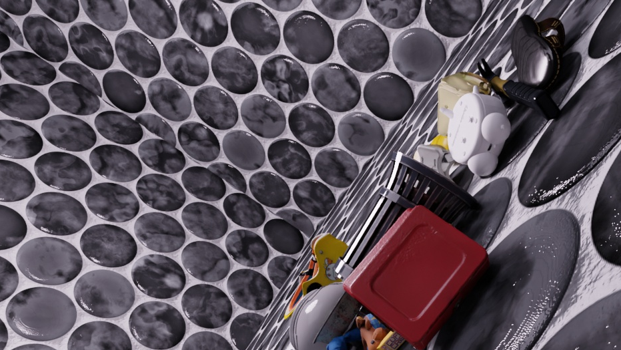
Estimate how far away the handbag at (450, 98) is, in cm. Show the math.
Edge pixels: (437, 132), (489, 84)
Real span parallel to the image plane ~ 13.9 cm
Span in the image = sqrt((489 - 437)**2 + (132 - 84)**2) = 71 px
Focal length ~ 610 px
Depth = focal length * real span / span in the image = 610 * 13.9 / 71 = 119.4 cm
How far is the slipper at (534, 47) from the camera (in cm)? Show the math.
Edge pixels: (543, 19), (543, 89)
Real span parallel to the image plane ~ 12.9 cm
Span in the image = 89 - 19 = 70 px
Depth = focal length * real span / span in the image = 610 * 12.9 / 70 = 112.4 cm
